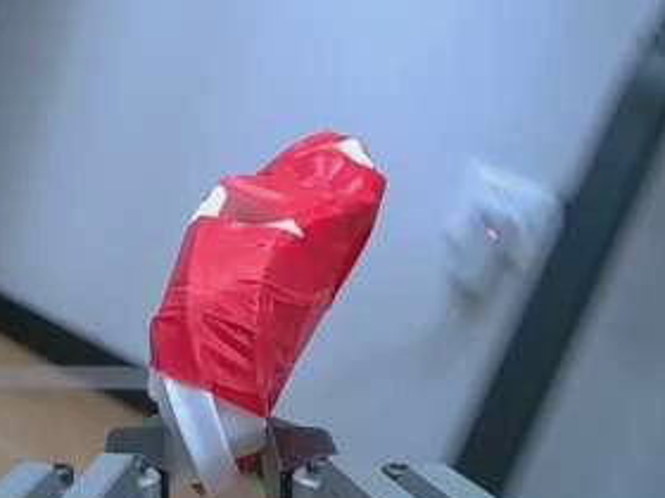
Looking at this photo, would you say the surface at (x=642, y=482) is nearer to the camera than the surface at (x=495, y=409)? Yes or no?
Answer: no
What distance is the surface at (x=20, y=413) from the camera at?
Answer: 102.6 cm
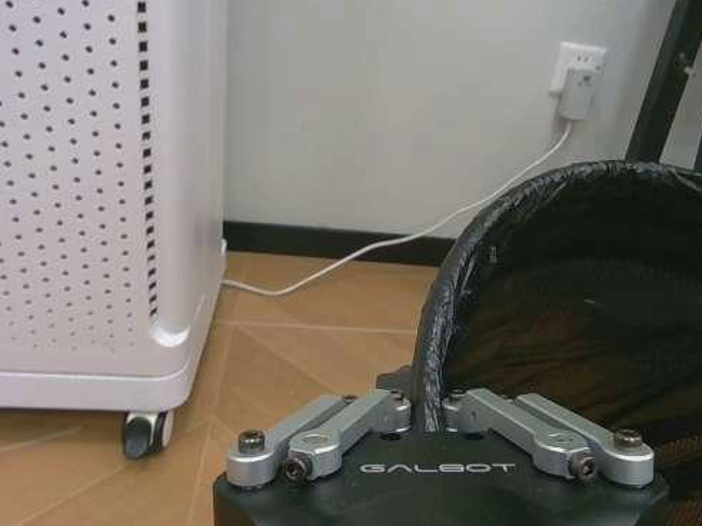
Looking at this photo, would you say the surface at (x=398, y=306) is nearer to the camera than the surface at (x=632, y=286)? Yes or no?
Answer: no
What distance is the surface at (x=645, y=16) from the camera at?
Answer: 89.8 cm
